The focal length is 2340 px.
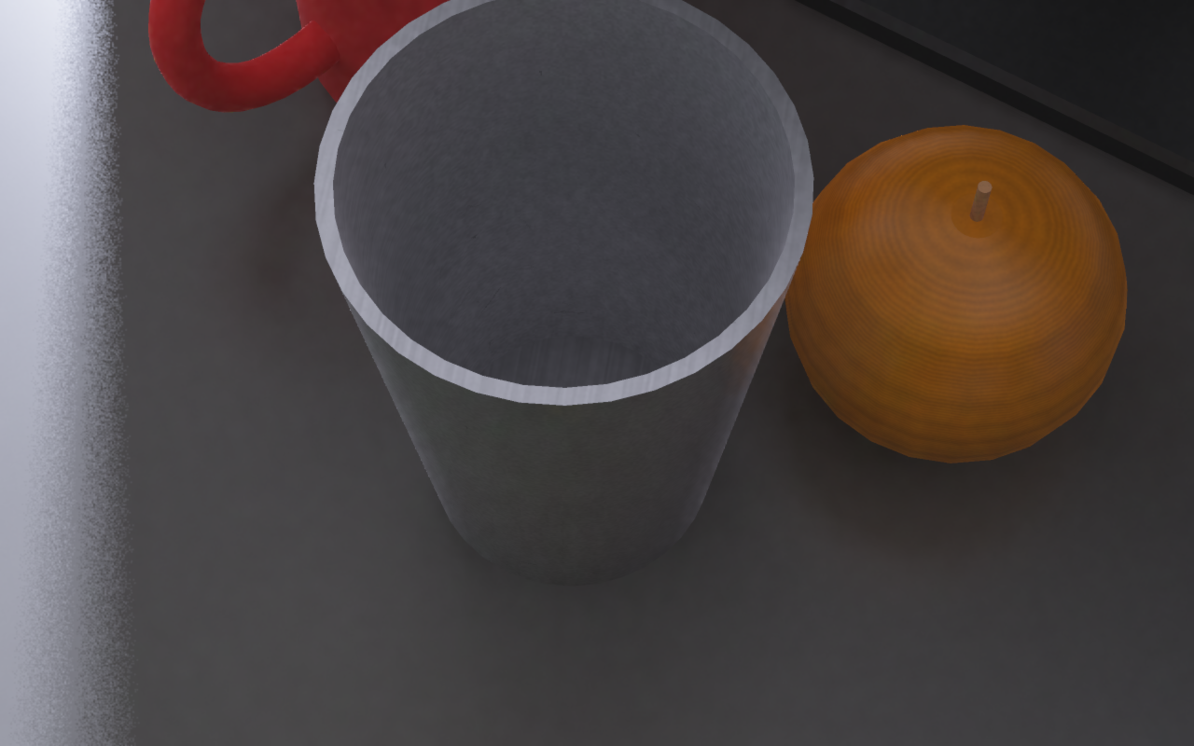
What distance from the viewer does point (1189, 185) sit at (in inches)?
19.34

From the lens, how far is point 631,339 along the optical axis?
18.59 inches

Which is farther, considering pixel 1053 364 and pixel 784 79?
pixel 784 79

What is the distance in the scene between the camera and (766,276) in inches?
15.50

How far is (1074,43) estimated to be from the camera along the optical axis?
19.72 inches

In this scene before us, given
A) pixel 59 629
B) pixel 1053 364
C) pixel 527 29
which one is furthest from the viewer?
pixel 59 629

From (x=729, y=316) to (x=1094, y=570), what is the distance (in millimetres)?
93

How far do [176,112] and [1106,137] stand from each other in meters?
0.199

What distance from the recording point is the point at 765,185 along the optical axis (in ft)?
1.290

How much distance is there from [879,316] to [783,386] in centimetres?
5.4

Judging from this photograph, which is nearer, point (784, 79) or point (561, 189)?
point (561, 189)

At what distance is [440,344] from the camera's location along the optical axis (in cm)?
45.0

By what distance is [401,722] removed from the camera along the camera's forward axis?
0.444 m

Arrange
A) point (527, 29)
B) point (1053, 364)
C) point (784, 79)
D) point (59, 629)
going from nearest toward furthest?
point (527, 29), point (1053, 364), point (59, 629), point (784, 79)

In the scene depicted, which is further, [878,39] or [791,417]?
[878,39]

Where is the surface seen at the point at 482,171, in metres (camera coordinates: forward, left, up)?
(0.424, 0.021, 0.037)

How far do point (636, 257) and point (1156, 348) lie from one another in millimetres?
113

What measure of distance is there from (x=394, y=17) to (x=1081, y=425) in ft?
0.525

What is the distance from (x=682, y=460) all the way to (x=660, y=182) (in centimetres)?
5.5

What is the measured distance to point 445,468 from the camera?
1.348 ft

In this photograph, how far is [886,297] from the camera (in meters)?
0.424

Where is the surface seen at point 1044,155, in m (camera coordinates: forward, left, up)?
(0.440, -0.084, 0.041)

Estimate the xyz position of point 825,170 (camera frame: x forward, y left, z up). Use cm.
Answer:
(49.9, -4.9, 4.3)
